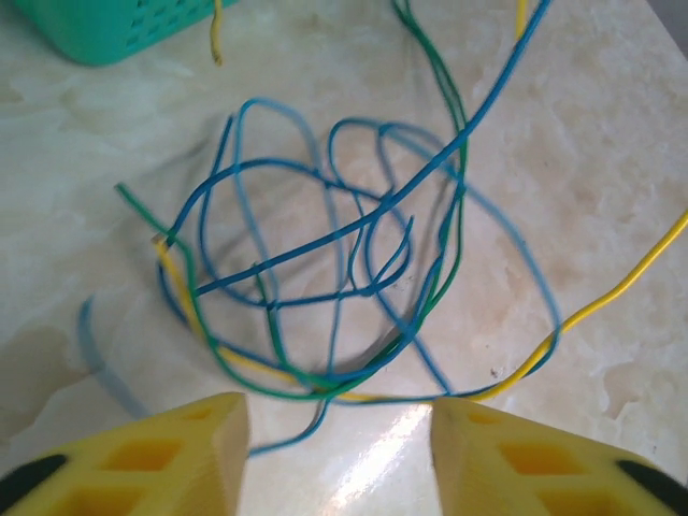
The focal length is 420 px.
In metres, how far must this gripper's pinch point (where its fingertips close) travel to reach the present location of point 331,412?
0.094

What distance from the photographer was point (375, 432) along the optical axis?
0.188m

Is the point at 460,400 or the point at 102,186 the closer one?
the point at 460,400

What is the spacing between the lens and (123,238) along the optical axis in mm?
167

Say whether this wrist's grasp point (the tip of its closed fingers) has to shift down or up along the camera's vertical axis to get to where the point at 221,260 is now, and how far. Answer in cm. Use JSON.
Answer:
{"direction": "up", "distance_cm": 3.5}

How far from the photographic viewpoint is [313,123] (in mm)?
218

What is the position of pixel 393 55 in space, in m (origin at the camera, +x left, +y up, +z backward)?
(-0.035, 0.125, -0.255)

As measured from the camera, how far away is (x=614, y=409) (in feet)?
0.827

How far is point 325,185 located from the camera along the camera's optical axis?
0.211 meters

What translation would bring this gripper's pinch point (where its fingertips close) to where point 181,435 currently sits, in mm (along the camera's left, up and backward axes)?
(27, 4, 22)

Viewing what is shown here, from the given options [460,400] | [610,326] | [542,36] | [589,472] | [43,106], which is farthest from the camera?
[542,36]

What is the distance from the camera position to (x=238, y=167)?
0.637 ft

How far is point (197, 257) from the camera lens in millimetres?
177

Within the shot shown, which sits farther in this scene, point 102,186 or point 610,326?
point 610,326

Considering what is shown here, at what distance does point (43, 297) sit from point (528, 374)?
23.2 cm

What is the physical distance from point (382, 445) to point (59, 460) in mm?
149

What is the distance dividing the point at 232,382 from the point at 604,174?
0.302 m

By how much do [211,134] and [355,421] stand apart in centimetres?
14.5

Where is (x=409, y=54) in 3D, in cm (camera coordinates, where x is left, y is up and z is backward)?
(-4.5, 12.8, -26.0)

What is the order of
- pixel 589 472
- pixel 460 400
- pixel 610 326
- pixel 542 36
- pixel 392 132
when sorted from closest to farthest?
pixel 589 472 < pixel 460 400 < pixel 392 132 < pixel 610 326 < pixel 542 36

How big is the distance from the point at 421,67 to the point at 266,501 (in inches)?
9.81

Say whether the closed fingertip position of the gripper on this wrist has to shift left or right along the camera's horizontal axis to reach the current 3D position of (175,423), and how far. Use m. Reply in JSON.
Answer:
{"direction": "left", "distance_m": 0.030}

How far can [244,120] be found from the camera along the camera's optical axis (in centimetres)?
20.2

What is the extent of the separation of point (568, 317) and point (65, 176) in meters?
0.273

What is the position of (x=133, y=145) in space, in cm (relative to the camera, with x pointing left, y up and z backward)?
(8.6, 4.9, -17.8)

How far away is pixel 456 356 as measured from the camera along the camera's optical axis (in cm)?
21.6

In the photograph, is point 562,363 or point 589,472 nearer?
point 589,472
